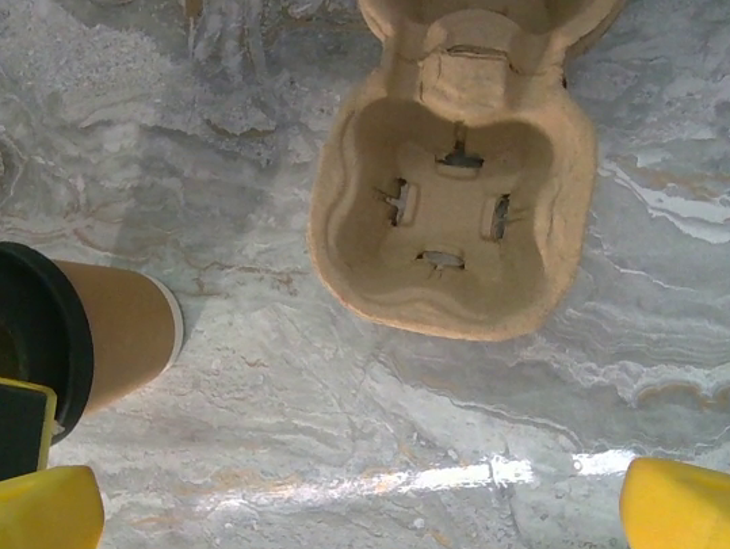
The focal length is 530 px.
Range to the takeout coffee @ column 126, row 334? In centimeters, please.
About 23.2 cm from the camera.
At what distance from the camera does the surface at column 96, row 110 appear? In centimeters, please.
About 30.3 cm.
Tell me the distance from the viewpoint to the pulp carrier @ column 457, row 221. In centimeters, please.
I'd say 24.5 cm.
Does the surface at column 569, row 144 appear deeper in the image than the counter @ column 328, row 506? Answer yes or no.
no
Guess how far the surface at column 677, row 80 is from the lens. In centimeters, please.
About 24.1 cm from the camera.
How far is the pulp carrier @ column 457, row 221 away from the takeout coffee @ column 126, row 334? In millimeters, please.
Around 157 mm.
